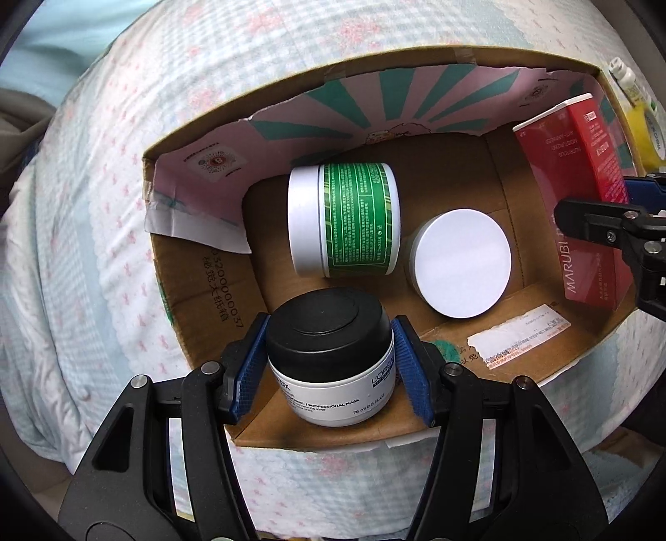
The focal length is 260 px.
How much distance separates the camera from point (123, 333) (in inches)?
9.21

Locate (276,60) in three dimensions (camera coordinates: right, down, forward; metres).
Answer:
(-0.055, -0.186, 0.189)

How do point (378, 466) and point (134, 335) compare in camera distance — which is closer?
point (378, 466)

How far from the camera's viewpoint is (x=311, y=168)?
0.132 meters

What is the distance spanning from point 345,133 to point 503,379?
170 millimetres

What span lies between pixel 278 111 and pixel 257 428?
0.560 feet

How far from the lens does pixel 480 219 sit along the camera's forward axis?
14.1 centimetres

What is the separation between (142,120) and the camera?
0.216 meters

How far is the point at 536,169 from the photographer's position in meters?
0.091

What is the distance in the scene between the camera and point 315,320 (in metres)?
0.098

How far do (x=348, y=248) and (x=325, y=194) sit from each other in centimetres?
2.9

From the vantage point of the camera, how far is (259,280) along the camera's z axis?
196 millimetres

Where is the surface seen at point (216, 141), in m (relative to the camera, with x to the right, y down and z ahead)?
(-0.062, -0.060, 0.117)

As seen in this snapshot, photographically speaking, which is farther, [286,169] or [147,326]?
[147,326]

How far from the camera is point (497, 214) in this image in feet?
0.568

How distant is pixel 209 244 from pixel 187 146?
6.0 centimetres

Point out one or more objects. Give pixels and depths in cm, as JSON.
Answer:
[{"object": "cardboard box", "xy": [200, 300], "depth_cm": 12.8}]

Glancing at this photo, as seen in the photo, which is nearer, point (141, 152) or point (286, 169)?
point (286, 169)
